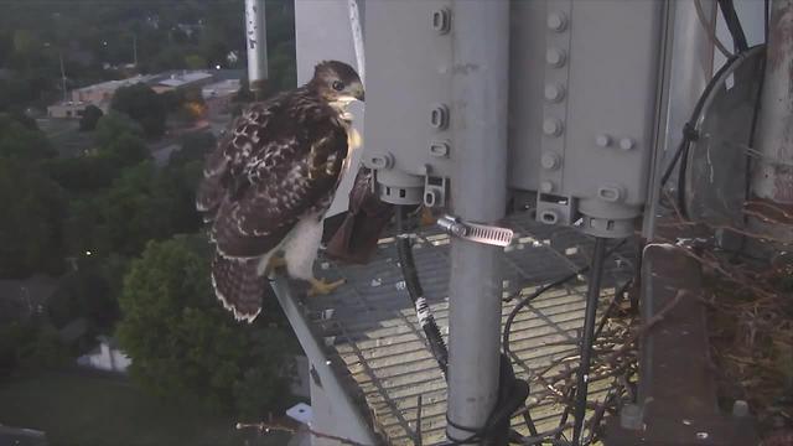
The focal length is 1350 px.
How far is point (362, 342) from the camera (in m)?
2.026
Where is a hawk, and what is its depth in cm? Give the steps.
Location: (278, 187)
Opposite edges: (228, 309), (330, 61)
Span in pixels = √((330 - 228)² + (309 - 61)²) = 268 px
Physical span ≈ 47.0 cm
Depth = focal length · physical span / span in pixels = 1350 · 47.0 / 268 = 236.8 cm
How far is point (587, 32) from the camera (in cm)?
142.3
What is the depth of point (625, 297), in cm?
190.0
